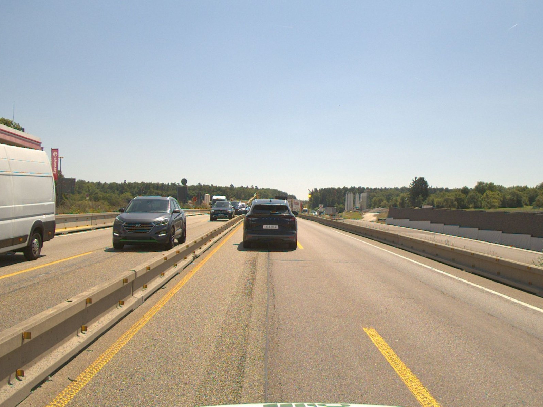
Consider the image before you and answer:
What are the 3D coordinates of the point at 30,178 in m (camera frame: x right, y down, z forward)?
(-6.00, -0.60, 13.70)

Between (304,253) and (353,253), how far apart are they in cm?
148

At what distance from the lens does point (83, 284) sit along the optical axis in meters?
9.94

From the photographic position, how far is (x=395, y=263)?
47.6 ft

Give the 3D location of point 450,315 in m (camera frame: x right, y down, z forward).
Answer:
(2.54, 1.52, 7.77)

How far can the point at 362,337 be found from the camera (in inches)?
250

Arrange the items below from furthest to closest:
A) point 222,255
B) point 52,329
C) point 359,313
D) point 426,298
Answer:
point 222,255 → point 426,298 → point 359,313 → point 52,329

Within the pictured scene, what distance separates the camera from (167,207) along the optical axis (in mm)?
19639

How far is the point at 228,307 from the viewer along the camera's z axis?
26.0 feet

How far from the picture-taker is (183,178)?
68.3 m

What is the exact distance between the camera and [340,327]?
22.0ft

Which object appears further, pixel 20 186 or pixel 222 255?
pixel 222 255

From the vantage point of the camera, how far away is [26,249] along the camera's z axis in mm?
14187

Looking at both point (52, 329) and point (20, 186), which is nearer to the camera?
point (52, 329)

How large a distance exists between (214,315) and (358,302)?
7.82 feet

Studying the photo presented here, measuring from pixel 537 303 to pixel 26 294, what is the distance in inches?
330

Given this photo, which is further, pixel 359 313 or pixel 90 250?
pixel 90 250

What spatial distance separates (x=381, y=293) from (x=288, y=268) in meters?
3.65

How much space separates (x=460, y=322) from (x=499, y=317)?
0.83 meters

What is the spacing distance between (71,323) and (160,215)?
1267 centimetres

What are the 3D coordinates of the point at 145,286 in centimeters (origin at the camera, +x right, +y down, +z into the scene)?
(-192, 121, 841)

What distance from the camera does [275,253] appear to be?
16.6 m

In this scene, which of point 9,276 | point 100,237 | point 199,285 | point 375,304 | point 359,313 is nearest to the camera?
point 359,313
